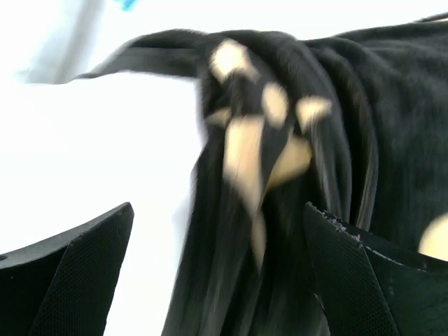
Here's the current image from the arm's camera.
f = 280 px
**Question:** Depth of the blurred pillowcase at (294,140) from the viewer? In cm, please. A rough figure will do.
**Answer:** 15

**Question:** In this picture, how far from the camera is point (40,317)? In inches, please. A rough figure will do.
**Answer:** 3

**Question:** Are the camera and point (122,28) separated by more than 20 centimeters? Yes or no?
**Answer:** Yes.

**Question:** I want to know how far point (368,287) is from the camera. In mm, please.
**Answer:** 84

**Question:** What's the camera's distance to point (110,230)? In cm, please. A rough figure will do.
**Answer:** 12

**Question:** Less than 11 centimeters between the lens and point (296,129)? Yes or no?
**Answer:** No.

